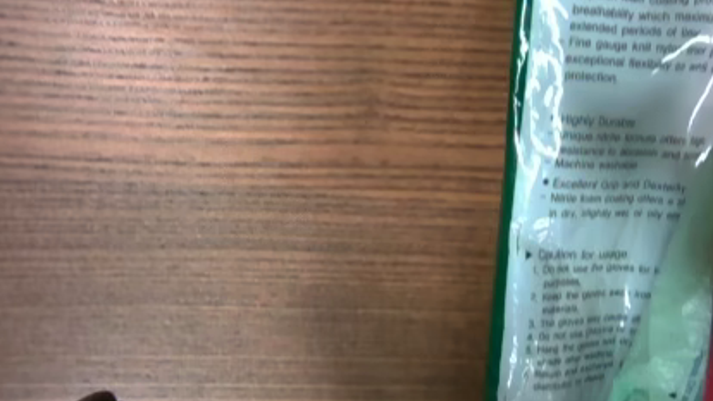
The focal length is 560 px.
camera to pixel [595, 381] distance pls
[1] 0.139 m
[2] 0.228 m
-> 1
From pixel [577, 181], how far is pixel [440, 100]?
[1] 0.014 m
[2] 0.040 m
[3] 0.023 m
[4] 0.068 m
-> 2
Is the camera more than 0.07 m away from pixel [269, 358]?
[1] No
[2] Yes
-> 2
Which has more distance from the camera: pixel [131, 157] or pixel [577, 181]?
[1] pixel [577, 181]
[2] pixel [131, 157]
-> 2
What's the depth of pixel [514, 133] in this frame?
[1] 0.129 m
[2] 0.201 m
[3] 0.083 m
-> 1
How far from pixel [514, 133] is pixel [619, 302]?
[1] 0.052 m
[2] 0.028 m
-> 1
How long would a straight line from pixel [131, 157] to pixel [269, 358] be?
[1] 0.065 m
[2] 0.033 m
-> 1
